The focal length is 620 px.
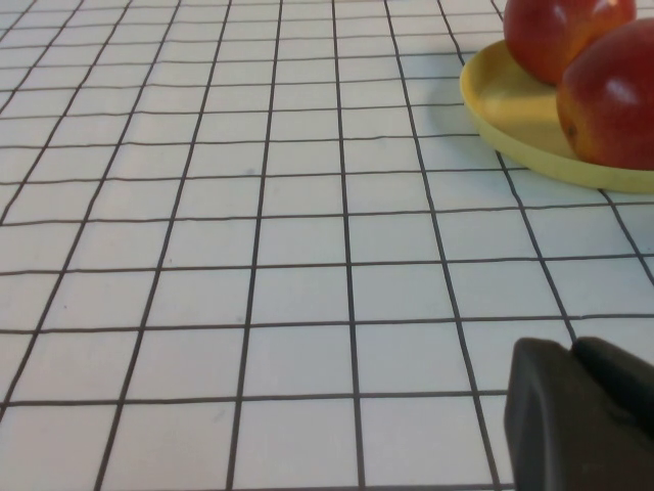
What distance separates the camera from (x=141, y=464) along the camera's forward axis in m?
0.240

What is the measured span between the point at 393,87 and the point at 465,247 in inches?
7.17

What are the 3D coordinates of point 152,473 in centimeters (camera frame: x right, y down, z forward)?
(-6.5, 8.4, 23.7)

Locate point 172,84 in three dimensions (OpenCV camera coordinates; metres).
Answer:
(-0.118, -0.132, 0.483)

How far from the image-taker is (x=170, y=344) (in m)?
0.284

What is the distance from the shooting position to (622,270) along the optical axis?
30.4 centimetres

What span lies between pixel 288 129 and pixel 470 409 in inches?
9.52

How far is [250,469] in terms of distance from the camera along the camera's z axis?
23.6cm

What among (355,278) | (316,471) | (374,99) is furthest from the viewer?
(374,99)

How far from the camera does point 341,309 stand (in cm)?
29.5

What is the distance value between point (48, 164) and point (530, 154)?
0.992 ft

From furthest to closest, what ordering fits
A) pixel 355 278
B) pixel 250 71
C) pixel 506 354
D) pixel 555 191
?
pixel 250 71 → pixel 555 191 → pixel 355 278 → pixel 506 354

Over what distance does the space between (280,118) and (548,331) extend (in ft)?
0.796

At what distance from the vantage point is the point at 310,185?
372 mm

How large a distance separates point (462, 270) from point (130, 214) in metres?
0.191

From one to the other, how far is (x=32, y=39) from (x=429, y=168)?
407 mm

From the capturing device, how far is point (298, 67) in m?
0.494

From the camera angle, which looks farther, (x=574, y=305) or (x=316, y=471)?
(x=574, y=305)

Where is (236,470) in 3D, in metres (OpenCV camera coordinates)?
(-0.033, 0.082, 0.236)

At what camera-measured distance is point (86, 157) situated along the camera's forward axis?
0.410m

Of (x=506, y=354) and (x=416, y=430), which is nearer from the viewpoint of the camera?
(x=416, y=430)

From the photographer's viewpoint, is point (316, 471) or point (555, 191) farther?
point (555, 191)

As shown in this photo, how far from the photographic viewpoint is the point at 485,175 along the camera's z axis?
1.211 ft
